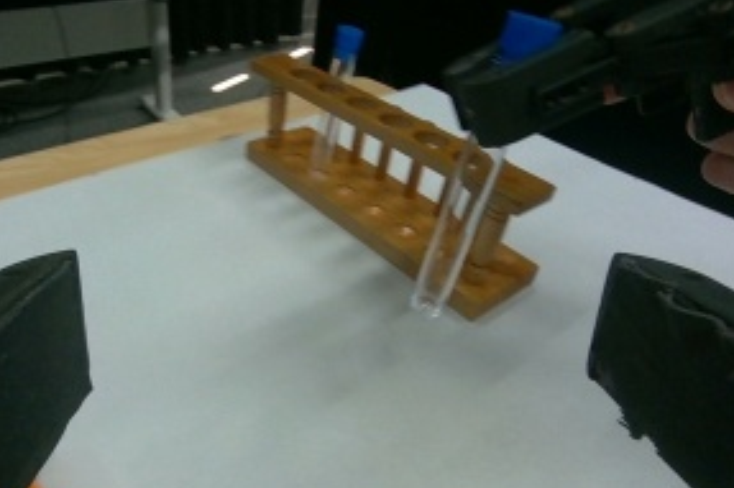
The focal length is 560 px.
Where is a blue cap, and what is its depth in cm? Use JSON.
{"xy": [533, 31], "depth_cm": 17.2}
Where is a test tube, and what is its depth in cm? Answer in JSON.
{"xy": [349, 34], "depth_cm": 36.9}
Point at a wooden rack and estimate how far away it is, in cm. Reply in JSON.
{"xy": [374, 203], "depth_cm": 40.9}
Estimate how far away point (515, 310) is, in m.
0.348
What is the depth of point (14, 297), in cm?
7.5
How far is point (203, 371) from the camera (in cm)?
29.2
